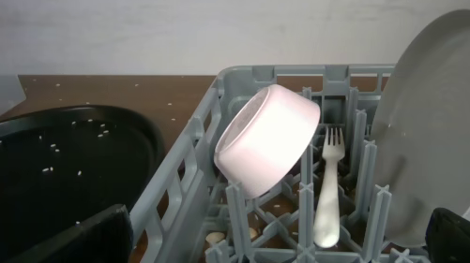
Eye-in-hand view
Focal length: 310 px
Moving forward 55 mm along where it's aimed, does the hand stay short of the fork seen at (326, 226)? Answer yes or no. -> yes
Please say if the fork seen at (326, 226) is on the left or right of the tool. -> right
